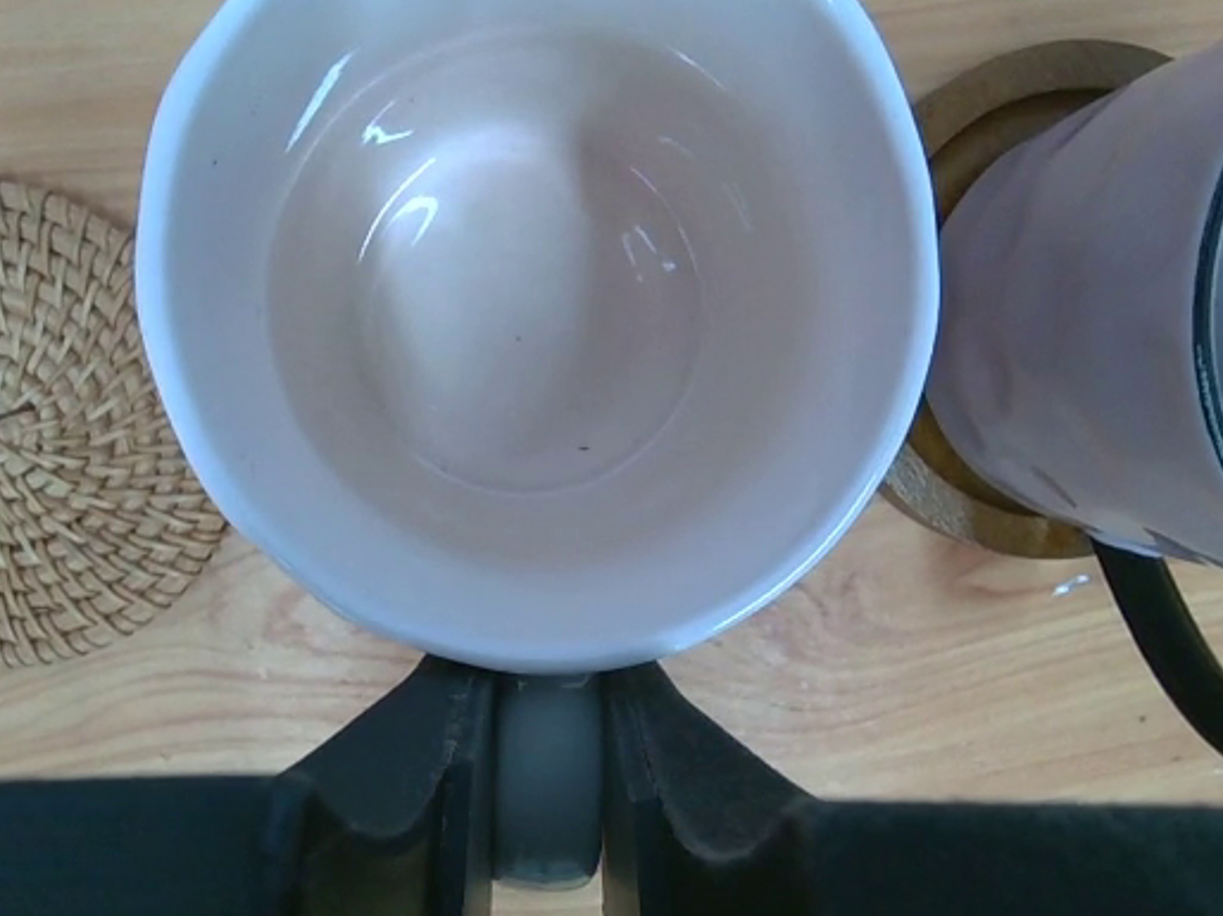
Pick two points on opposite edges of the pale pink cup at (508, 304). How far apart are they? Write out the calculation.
Real size ≈ 8.7 cm
Endpoints: (141, 304), (931, 304)
Apparent size = 931 − 141 = 790 px
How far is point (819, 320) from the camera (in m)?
0.119
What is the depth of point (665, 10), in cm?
10.8
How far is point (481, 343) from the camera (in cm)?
15.2
